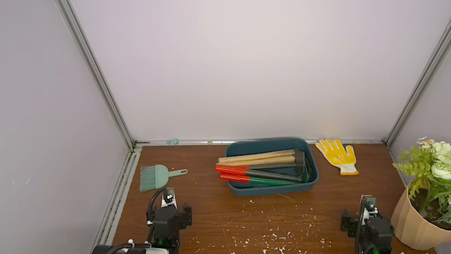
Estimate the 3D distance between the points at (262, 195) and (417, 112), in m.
0.71
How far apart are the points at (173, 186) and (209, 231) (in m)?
0.27
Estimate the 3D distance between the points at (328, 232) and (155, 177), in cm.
71.1
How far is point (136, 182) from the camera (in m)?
1.11
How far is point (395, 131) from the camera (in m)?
1.18
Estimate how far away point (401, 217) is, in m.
0.87
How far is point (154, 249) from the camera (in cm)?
63.4
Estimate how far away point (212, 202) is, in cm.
102.9
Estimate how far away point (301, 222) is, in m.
0.98
